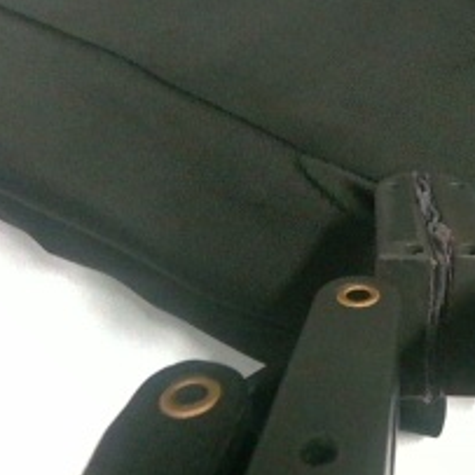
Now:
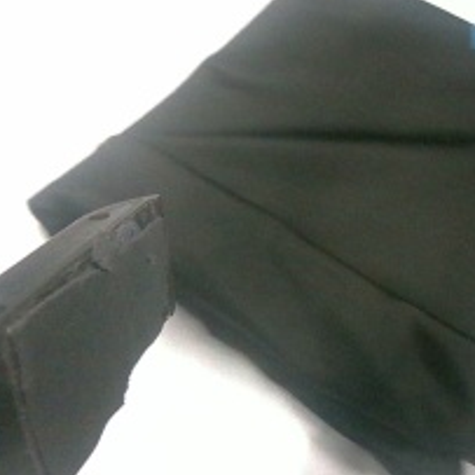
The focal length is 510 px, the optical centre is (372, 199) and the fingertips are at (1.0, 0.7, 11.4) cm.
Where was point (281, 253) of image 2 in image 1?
[131, 105]
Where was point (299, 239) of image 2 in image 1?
[156, 83]
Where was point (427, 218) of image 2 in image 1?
[345, 49]
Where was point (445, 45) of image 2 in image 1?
out of view
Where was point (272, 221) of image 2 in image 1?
[110, 59]
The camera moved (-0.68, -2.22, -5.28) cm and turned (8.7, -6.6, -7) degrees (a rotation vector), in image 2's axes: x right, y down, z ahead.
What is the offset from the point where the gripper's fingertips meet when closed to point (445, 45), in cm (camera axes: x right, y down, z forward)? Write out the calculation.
In image 1: out of view, so can't triangulate
Depth by eye ≈ 26.0 cm
Right of the camera = (x - centre x) × depth / focal length = (445 - 372) × 26.0 / 510 = 3.7 cm
Down from the camera = (y - centre y) × depth / focal length = (45 - 199) × 26.0 / 510 = -7.9 cm
From the fingertips = (right, down, depth) - fingertips = (3.7, -7.9, 26.0) - (1.0, 0.7, 11.4) = (2.7, -8.6, 14.6) cm
Is that point where the fingertips would close? no
